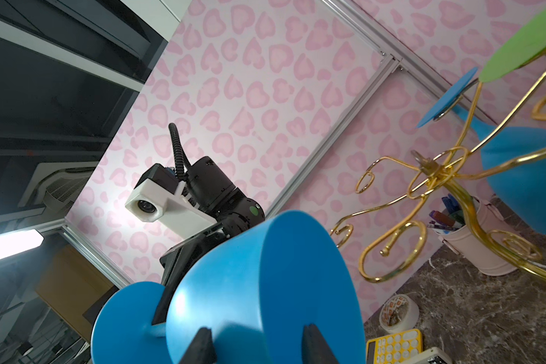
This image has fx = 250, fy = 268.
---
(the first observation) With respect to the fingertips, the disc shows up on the left side of the frame.
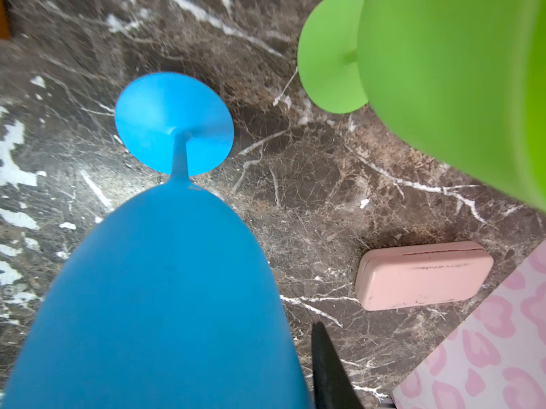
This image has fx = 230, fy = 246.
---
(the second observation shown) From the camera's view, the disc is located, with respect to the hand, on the left.
